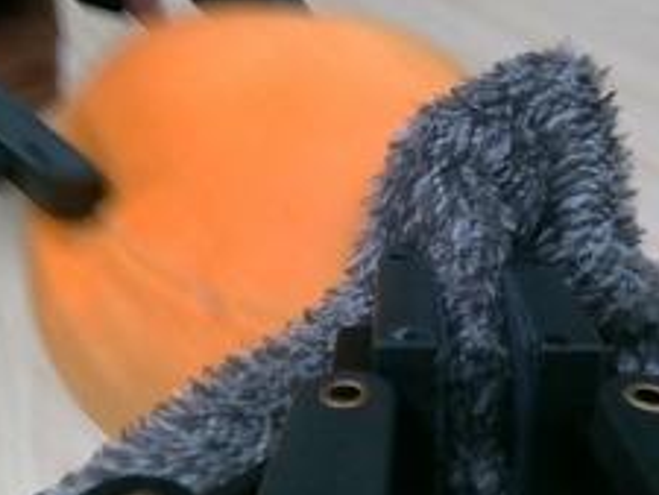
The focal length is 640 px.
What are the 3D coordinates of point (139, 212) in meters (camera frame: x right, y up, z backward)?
(-0.040, 0.008, -0.141)

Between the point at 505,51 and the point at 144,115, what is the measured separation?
0.210m

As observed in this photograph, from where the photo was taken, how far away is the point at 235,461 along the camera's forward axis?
0.081 meters

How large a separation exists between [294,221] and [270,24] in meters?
0.051

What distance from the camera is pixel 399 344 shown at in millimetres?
70

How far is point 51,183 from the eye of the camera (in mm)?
135

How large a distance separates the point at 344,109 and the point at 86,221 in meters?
0.063

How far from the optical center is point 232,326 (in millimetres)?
112

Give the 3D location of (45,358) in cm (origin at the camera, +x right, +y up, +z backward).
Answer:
(-9.6, -3.8, -22.7)

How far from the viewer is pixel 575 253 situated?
0.089m

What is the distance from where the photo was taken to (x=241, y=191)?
135 millimetres

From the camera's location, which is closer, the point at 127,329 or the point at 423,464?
the point at 423,464

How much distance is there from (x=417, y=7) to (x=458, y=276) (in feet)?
0.975

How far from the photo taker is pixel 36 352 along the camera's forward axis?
0.231m

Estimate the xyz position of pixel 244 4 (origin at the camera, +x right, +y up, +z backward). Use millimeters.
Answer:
(-22, 65, -173)

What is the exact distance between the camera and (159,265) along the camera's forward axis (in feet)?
0.446

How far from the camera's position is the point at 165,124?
0.142 m

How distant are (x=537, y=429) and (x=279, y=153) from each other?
0.075m

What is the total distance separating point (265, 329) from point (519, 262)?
4.6 cm

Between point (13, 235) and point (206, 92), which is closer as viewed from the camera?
point (206, 92)

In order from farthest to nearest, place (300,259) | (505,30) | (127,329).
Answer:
(505,30) → (127,329) → (300,259)

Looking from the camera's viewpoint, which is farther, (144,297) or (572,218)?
(144,297)

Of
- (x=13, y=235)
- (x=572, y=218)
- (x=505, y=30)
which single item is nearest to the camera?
(x=572, y=218)
